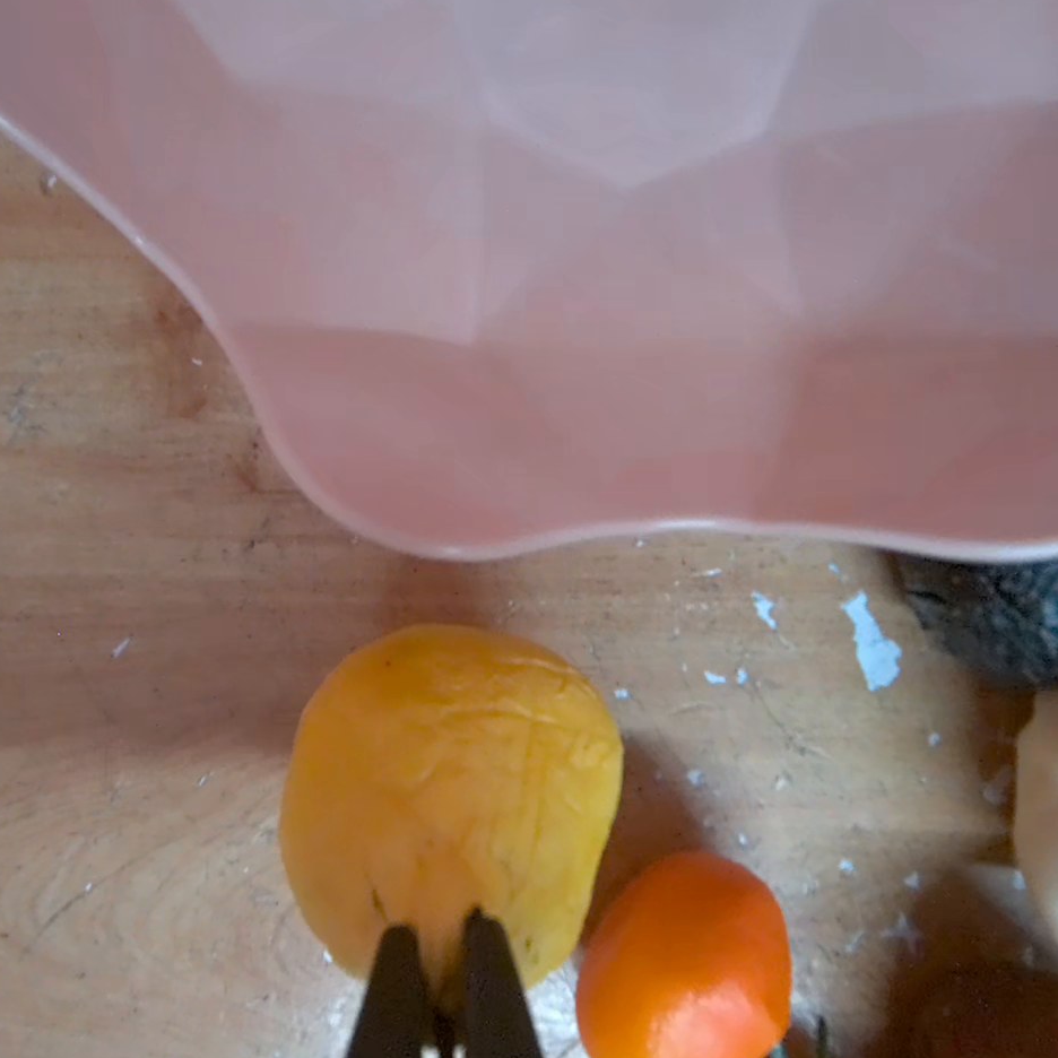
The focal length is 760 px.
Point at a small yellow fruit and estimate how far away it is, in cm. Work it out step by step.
Pixel: (452, 792)
Edges: (290, 769), (598, 859)
Span in pixels = √((598 - 290)² + (859 - 769)²) = 321 px
Actual span ≈ 4.5 cm
Depth = focal length × actual span / span in pixels = 760 × 4.5 / 321 = 10.7 cm
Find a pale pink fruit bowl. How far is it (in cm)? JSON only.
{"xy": [746, 204], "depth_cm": 16.3}
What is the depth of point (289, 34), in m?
0.152
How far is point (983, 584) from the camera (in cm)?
13.8
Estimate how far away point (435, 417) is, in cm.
12.1
